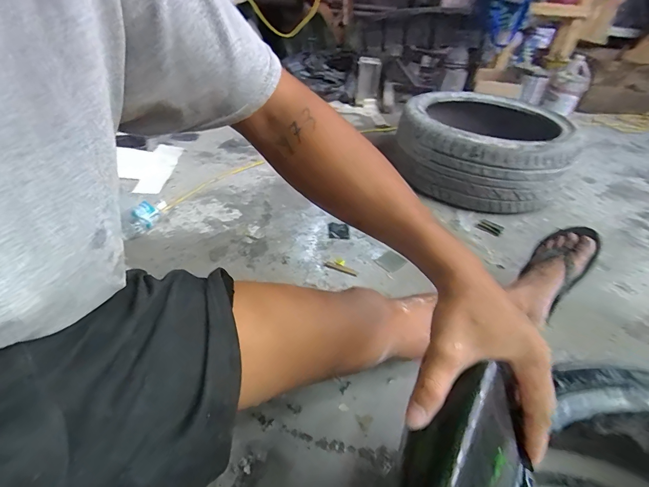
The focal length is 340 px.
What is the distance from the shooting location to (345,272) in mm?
837

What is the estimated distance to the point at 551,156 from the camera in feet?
3.26

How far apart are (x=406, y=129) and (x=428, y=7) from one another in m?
1.28

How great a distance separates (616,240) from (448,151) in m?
0.59

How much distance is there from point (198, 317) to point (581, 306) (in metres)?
0.87

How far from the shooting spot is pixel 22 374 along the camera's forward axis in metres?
0.25

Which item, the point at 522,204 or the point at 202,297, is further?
the point at 522,204

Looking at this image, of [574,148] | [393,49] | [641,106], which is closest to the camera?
[574,148]

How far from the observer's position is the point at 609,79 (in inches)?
78.33

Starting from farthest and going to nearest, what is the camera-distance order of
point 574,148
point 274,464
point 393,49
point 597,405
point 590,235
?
point 393,49 > point 574,148 > point 590,235 > point 274,464 > point 597,405

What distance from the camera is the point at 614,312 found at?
0.79m

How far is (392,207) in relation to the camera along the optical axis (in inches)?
11.87

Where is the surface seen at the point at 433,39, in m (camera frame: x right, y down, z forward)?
(0.642, -1.204, 2.030)

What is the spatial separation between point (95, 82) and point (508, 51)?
2.55m

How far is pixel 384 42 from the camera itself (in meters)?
1.84

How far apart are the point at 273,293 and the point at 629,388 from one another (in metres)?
0.41

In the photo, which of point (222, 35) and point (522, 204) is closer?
point (222, 35)

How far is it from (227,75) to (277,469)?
1.742 ft

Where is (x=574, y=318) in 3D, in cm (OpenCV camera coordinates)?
(59.3, 17.7, 81.6)

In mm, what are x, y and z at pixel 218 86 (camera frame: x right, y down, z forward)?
(-80, -118, 259)

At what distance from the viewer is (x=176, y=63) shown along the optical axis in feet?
0.79

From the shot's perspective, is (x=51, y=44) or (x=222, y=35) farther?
(x=222, y=35)

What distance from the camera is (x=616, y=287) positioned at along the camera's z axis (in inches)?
34.53
